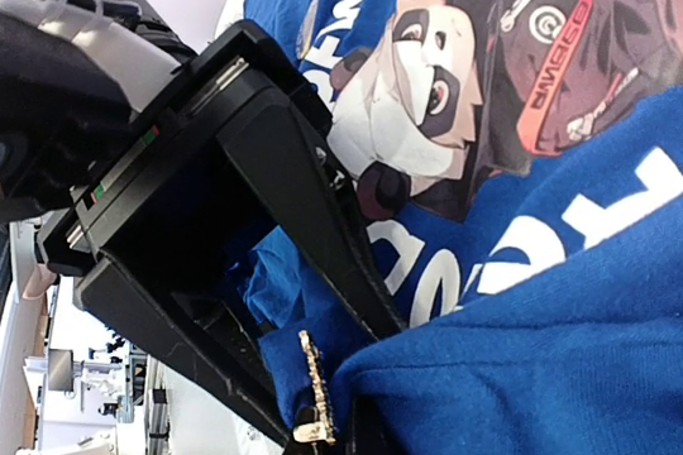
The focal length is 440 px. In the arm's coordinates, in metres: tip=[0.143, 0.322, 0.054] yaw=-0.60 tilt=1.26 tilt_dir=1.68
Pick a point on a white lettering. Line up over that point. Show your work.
White lettering: at (659, 175)
Going straight down, the gripper lands at: (461, 405)
Error right in the picture ≈ 0.069 m
Error up in the picture ≈ 0.045 m
Picture right, in the arm's axes = (cos(yaw), sin(yaw)) = (cos(-0.60), sin(-0.60)) = (0.825, -0.565)
Picture up, in the arm's axes = (-sin(yaw), cos(yaw)) = (0.565, 0.825)
Move = error right × picture right + error up × picture up = 0.069 × (0.825, -0.565) + 0.045 × (0.565, 0.825) = (0.082, -0.002) m
Target = tip + move = (0.143, 0.322) + (0.082, -0.002) = (0.225, 0.320) m
Distance to move = √(0.082² + (-0.002)²) = 0.082 m
Lined up before moving (within 0.02 m)? 0.082 ≥ 0.02, so no
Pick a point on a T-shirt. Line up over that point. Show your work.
T-shirt: at (493, 49)
Going straight down, the gripper lands at: (461, 405)
Error right in the picture ≈ 0.033 m
Error up in the picture ≈ 0.100 m
Picture right, in the arm's axes = (cos(yaw), sin(yaw)) = (cos(-0.60), sin(-0.60)) = (0.825, -0.565)
Picture up, in the arm's axes = (-sin(yaw), cos(yaw)) = (0.565, 0.825)
Move = error right × picture right + error up × picture up = 0.033 × (0.825, -0.565) + 0.100 × (0.565, 0.825) = (0.084, 0.064) m
Target = tip + move = (0.143, 0.322) + (0.084, 0.064) = (0.227, 0.386) m
Distance to move = √(0.084² + 0.064²) = 0.106 m
Lined up before moving (within 0.02 m)? 0.106 ≥ 0.02, so no
